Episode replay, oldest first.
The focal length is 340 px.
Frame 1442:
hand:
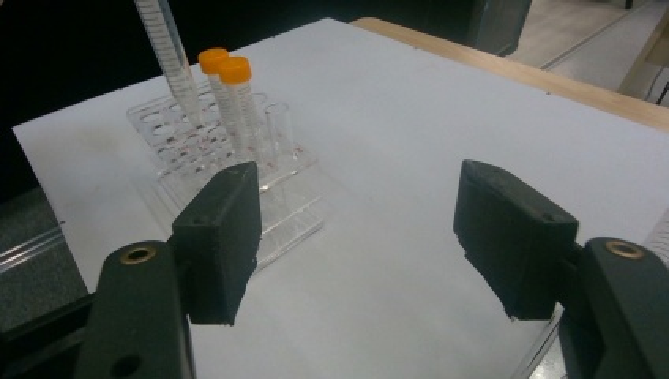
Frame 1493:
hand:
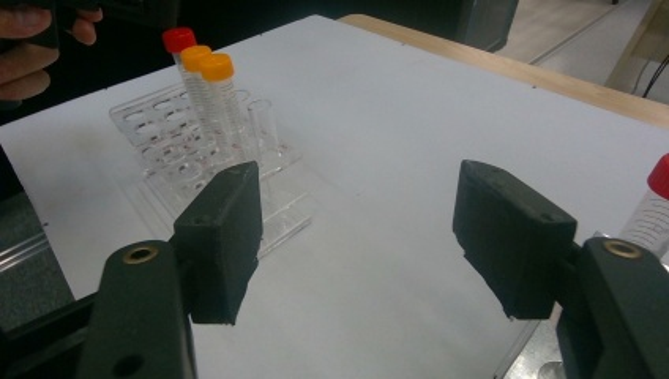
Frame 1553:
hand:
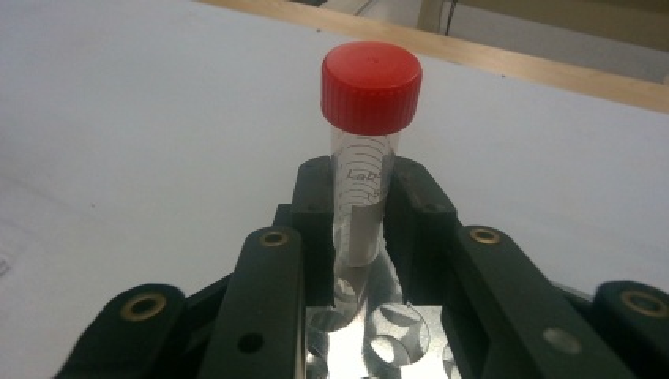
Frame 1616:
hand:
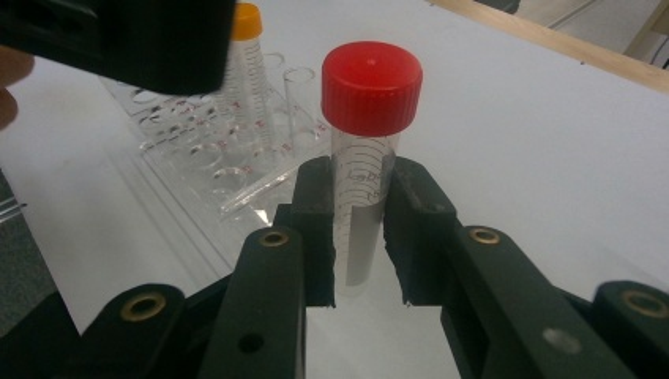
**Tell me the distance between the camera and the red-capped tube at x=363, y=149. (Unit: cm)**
6.7

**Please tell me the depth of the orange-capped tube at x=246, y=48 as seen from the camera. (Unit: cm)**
17.4

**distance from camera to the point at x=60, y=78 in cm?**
34.0

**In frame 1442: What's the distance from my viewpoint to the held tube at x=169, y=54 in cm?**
20.4

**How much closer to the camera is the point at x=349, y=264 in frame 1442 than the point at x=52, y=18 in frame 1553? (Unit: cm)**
11.9

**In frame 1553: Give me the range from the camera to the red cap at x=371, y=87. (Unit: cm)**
5.6

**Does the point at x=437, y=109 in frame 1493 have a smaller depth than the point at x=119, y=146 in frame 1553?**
No.

